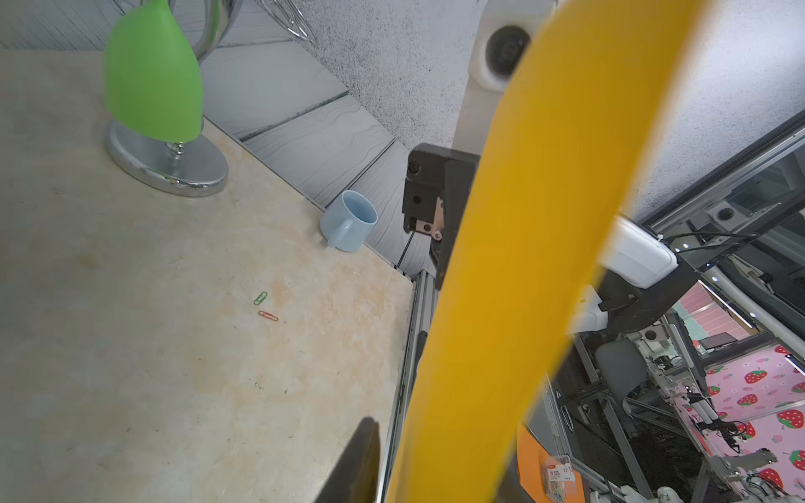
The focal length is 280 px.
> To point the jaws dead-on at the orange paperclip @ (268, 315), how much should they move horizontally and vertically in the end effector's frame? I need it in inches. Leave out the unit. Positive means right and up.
[-8.3, -6.2]
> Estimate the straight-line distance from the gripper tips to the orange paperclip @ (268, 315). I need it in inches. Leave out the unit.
15.0
